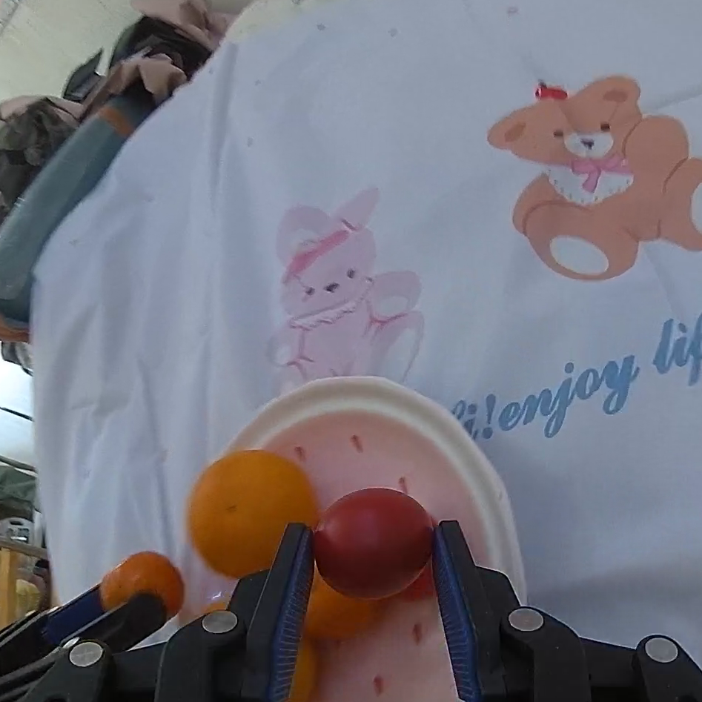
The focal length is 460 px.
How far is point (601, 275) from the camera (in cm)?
16.1
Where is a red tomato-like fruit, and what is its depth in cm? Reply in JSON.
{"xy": [372, 540], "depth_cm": 11.5}
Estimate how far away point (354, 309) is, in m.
0.25
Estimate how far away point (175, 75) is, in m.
0.62
